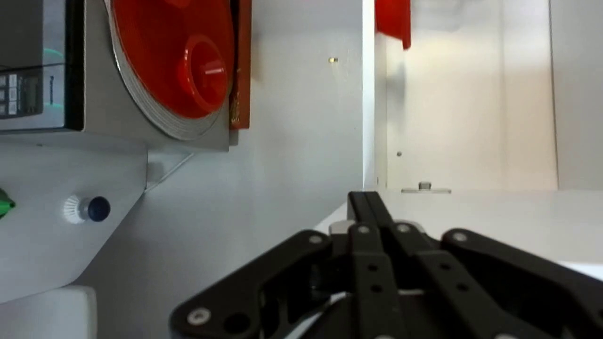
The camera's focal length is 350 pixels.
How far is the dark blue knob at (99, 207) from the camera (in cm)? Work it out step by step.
Physical size ≈ 5.9 cm
Edge pixels: (99, 196), (99, 221)
Size in the image = 221 - 196 = 25 px
Depth = focal length * physical size / size in the image = 350 * 5.9 / 25 = 82.6 cm
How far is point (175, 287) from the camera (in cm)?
100.7
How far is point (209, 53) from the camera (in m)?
0.72
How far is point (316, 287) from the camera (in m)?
0.12
